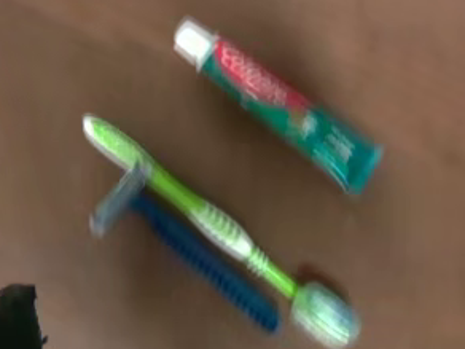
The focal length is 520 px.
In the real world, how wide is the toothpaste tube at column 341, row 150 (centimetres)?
about 2.6 centimetres

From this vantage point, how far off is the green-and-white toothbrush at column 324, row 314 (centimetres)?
about 26.9 centimetres

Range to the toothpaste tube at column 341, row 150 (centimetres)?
about 31.6 centimetres

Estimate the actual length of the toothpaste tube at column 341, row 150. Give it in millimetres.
about 146 millimetres

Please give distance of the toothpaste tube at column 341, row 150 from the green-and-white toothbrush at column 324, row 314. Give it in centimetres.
about 9.7 centimetres

